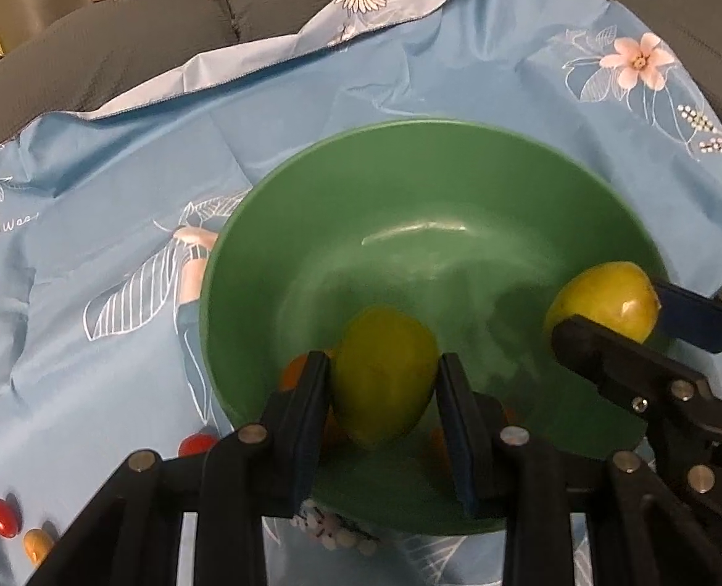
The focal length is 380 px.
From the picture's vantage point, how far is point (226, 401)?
120 millimetres

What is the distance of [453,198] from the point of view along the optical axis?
231mm

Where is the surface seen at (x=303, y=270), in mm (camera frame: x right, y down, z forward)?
(-33, -13, 217)

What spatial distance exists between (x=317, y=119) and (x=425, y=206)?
181 mm

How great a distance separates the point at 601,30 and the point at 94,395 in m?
0.728

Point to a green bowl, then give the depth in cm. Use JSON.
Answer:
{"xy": [436, 162], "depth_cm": 21.6}

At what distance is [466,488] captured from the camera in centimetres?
7.1

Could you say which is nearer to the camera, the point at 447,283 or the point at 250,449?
the point at 250,449

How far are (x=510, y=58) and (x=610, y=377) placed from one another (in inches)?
20.37

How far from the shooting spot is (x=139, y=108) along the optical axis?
35.7 centimetres

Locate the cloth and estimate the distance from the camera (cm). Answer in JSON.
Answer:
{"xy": [78, 211], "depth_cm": 31.6}

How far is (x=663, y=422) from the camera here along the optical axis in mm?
66

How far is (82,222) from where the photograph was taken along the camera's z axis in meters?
0.302

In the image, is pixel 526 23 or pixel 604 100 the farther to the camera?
pixel 526 23

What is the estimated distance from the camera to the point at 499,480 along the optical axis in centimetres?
6.9

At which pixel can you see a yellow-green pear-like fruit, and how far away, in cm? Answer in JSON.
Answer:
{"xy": [606, 298], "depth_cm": 10.2}

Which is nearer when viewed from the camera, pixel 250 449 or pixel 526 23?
pixel 250 449

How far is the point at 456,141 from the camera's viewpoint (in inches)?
8.06

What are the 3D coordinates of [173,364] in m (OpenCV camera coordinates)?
(-0.116, 0.046, 0.211)

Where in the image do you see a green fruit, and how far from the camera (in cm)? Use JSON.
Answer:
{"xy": [384, 384], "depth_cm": 9.9}

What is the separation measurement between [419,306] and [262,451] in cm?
15.7
